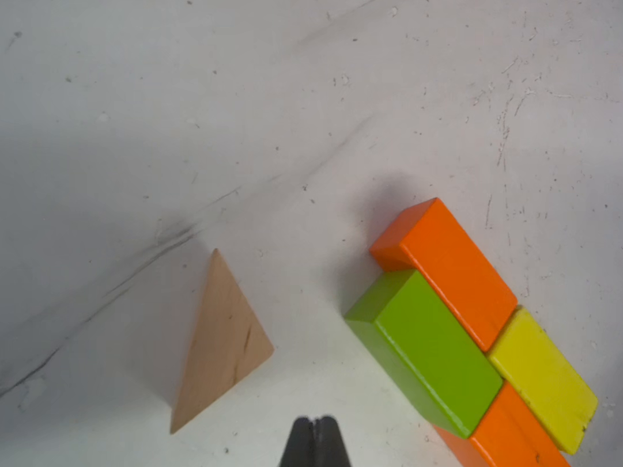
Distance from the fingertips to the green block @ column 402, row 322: 7 cm.
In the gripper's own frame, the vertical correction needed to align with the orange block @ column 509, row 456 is 7 cm down.
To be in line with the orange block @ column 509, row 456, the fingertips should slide 8 cm to the right.
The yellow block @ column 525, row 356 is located 12 cm from the end effector's fingertips.
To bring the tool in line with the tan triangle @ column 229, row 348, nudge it left.
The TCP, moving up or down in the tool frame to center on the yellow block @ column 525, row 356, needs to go 4 cm down.
